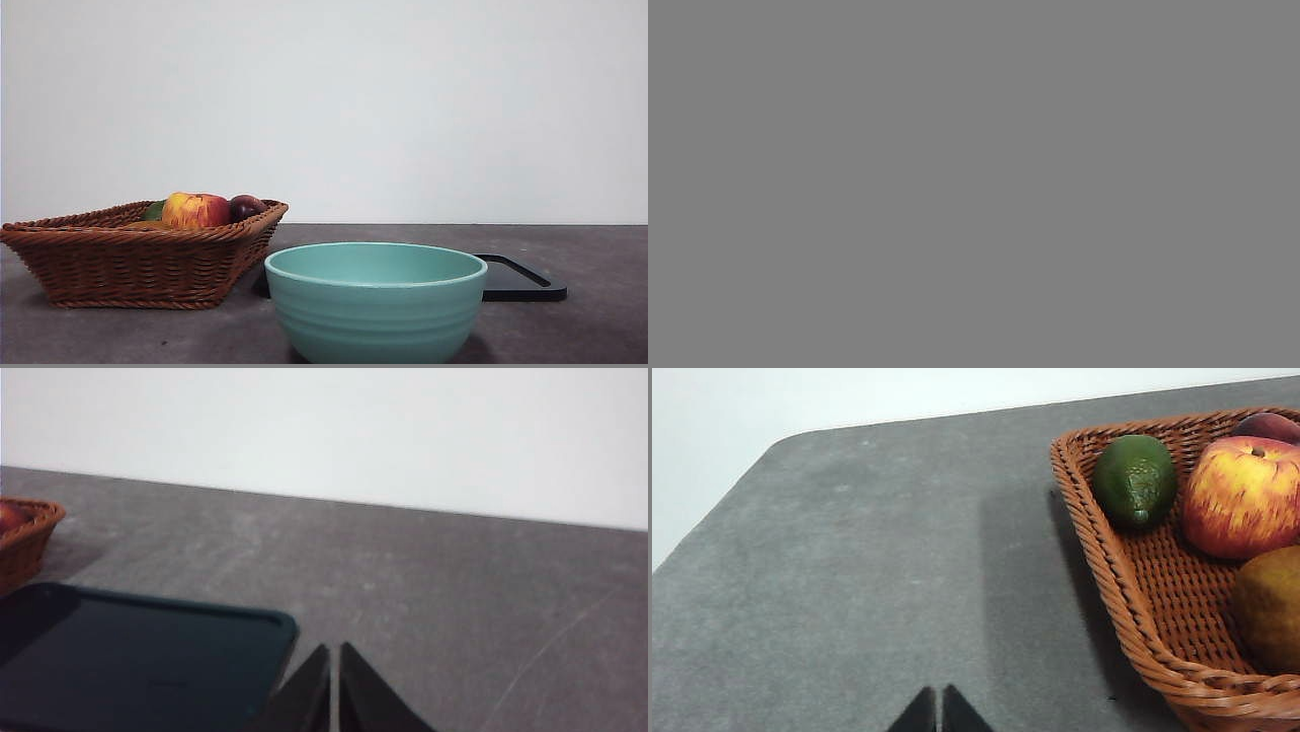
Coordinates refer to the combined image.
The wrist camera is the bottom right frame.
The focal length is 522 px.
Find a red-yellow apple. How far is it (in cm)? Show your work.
Pixel: (1246, 496)
Edges: (1240, 435), (1240, 559)
Span in the image = 559 − 435 = 124 px
Physical span ≈ 7.6 cm
Distance from the camera = focal length × physical span / span in the image = 522 × 7.6 / 124 = 32.0 cm
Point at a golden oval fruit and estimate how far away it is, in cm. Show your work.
Pixel: (1273, 603)
Edges: (1265, 553), (1265, 667)
Span in the image = 667 − 553 = 114 px
Physical span ≈ 5.6 cm
Distance from the camera = focal length × physical span / span in the image = 522 × 5.6 / 114 = 25.6 cm
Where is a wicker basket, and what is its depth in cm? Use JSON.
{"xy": [1138, 612], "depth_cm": 23.0}
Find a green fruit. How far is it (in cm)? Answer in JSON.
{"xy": [1133, 476], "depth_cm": 35.0}
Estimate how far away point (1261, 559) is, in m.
0.262
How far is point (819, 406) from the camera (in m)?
0.709
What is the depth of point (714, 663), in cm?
33.1
